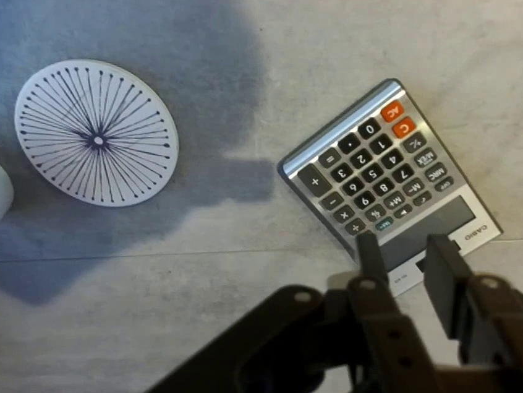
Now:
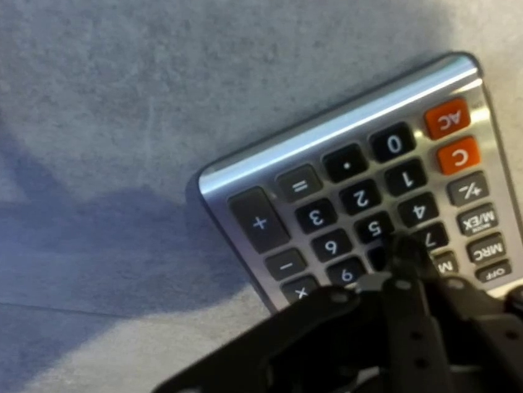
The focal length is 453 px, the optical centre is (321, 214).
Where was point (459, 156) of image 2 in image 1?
[404, 127]
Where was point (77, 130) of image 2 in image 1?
[225, 156]
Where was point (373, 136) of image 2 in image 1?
[359, 127]
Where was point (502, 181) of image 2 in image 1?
[432, 135]
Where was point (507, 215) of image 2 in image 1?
[441, 152]
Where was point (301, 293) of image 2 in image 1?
[344, 215]
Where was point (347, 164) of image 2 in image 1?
[350, 144]
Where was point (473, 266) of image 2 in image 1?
[432, 183]
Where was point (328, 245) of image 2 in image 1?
[351, 186]
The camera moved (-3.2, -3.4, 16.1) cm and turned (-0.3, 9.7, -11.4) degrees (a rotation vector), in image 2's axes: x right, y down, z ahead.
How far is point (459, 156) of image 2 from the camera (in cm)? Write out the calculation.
Same point in image 1: (404, 127)
Lens distortion: small
Corrected for the turn = (404, 127) rotated by (0.3, -9.7, 11.4) degrees = (342, 137)
Shift in x = 342 - 459 = -117 px
Pixels from centre = 342 - 321 = 21 px
Depth = (focal length · move right - pixels from centre · move ahead) / shift = (453 · (-3.2) - 21 · 16.1) / (-117) = (-1449.6 - 338.1) / (-117) = -1787.7 / (-117) = 15.3 cm
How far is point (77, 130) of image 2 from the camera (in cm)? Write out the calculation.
Same point in image 1: (225, 156)
Lens distortion: small
Corrected for the turn = (225, 156) rotated by (0.3, -9.7, 11.4) degrees = (156, 124)
Shift in x = 156 - 77 = 79 px
Pixels from centre = 156 - 321 = -165 px
Depth = (focal length · move right - pixels from centre · move ahead) / shift = (453 · (-3.2) - (-165) · 16.1) / 79 = (-1449.6 - (-2656.5)) / 79 = 1206.9 / 79 = 15.3 cm
